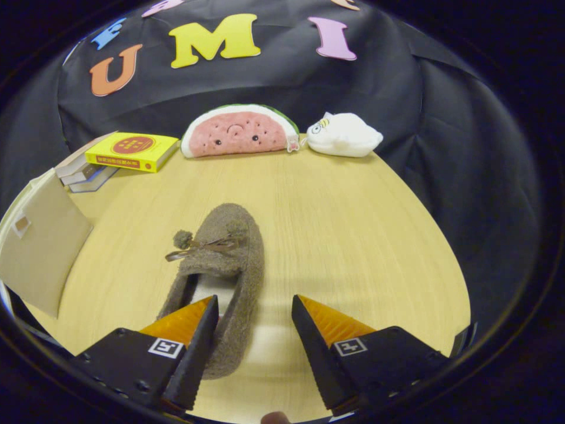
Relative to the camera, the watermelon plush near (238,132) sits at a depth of 40.6 cm.
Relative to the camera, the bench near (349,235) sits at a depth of 24.9 cm.
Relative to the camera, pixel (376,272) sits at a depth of 19.6 cm.
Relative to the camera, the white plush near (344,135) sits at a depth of 38.9 cm.
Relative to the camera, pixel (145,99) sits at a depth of 48.7 cm.
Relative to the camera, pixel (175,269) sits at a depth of 19.0 cm.
